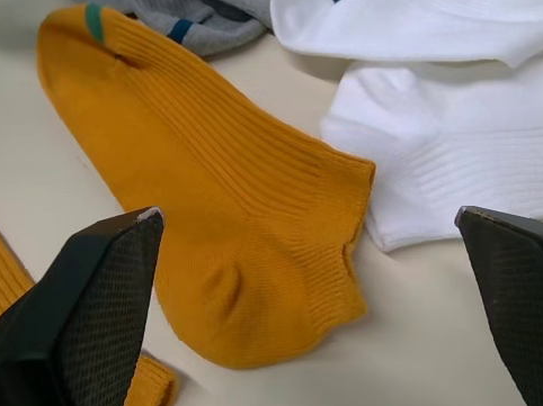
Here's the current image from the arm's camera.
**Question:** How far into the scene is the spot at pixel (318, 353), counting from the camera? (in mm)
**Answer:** 150 mm

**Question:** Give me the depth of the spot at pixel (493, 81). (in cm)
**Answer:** 19.0 cm

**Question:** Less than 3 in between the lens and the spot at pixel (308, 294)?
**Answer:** No

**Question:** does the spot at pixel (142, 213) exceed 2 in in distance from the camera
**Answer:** Yes

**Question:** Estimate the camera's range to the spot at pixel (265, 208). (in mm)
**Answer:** 180 mm

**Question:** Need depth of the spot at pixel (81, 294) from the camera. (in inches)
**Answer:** 2.5 in

